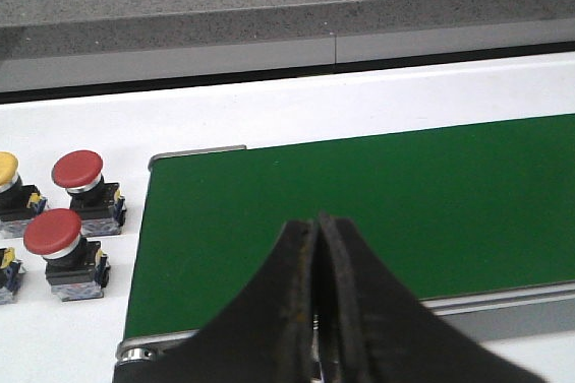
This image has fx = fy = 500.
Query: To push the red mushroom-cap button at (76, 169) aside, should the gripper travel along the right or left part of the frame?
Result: left
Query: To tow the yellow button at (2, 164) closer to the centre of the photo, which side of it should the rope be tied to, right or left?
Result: right
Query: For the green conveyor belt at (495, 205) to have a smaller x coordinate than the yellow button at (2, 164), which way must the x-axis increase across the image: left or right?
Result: left
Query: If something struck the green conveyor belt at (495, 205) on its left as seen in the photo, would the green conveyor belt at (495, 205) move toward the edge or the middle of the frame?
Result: the edge
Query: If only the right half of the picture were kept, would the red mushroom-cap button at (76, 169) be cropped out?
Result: yes
